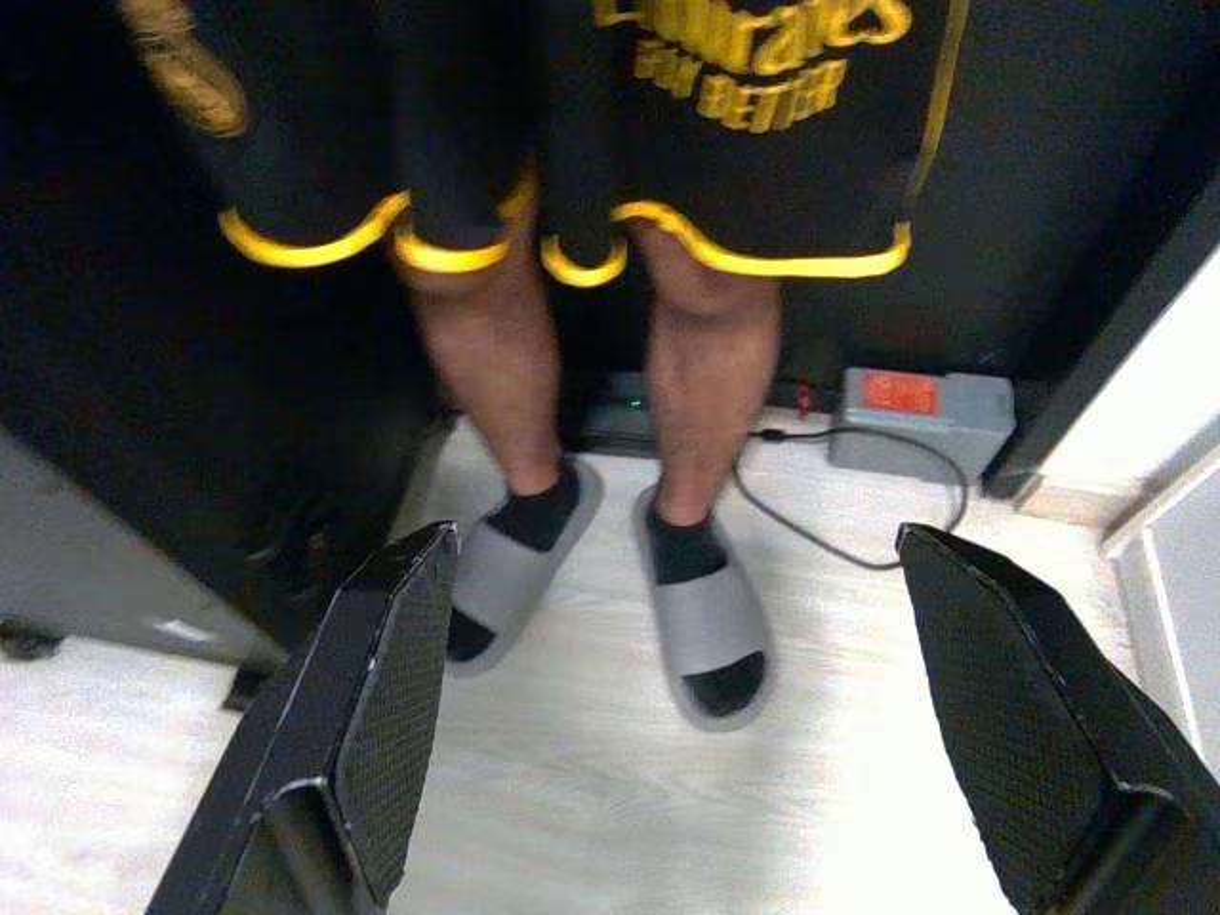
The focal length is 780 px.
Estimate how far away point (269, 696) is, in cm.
7.4
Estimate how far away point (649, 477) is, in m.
0.90
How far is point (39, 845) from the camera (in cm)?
71.4
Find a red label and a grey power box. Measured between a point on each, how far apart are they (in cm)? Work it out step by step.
Red label: at (900, 391), depth ≈ 80.9 cm
Grey power box: at (959, 414), depth ≈ 79.4 cm
Offset across the image ≈ 5.9 cm
Depth offset = 80.9 - 79.4 = 1.5 cm
Distance = √(offset across the image² + depth offset²) = √(5.9² + 1.5²) = 6.1 cm
